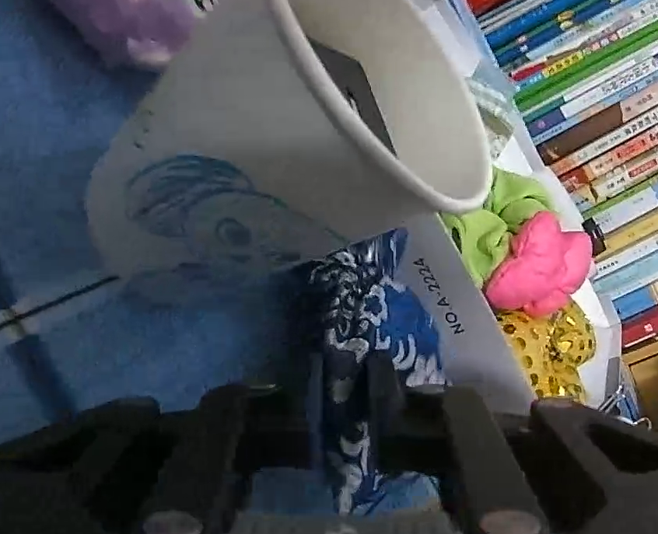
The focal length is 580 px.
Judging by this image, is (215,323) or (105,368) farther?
(215,323)

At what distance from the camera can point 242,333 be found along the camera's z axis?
17.7 centimetres

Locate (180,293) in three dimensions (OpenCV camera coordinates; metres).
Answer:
(-0.040, 0.007, 0.152)

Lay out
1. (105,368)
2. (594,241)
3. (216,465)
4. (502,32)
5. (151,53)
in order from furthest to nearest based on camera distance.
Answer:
(594,241) > (502,32) > (151,53) > (105,368) > (216,465)

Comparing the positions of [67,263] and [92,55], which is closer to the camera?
[67,263]

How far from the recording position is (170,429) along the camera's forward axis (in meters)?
0.09

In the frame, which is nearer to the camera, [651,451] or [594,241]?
[651,451]

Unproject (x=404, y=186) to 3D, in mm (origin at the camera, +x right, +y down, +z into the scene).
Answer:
(14, -14, 103)

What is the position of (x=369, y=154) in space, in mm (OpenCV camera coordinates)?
(7, -19, 98)

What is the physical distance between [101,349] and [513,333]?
17.7cm

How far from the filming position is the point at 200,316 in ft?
0.55

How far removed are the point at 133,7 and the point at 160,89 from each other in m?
0.05

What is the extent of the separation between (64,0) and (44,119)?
0.04 m

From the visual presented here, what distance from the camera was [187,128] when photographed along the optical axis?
0.380ft

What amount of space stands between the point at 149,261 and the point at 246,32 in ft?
0.22

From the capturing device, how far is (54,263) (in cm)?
13.6

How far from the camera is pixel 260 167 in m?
0.11

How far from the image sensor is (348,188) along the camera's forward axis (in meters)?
0.11

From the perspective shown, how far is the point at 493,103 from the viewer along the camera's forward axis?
10.94 inches

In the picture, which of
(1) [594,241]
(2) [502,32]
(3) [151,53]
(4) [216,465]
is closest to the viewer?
(4) [216,465]

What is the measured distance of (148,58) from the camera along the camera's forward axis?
164 mm

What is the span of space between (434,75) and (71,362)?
0.12 metres

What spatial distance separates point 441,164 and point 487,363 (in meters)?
0.13
